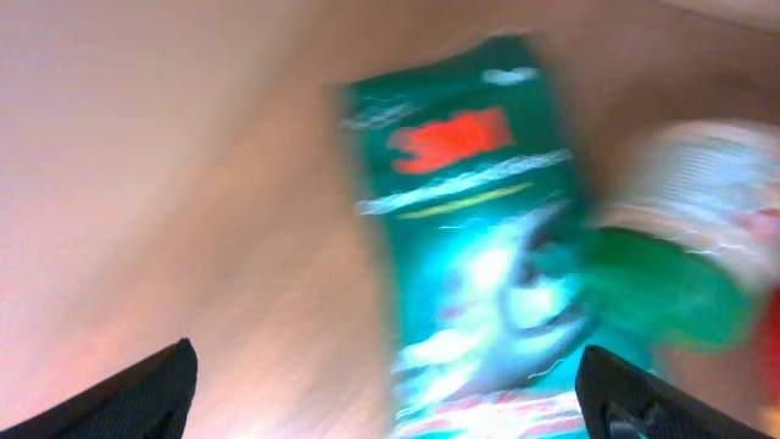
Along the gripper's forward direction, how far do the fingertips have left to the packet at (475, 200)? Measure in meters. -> The approach depth from the fingertips to the packet at (475, 200) is about 0.150 meters.
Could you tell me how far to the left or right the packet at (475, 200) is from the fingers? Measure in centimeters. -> The lateral shift required before the jaws line up with the packet at (475, 200) is 5.3 centimeters to the right.
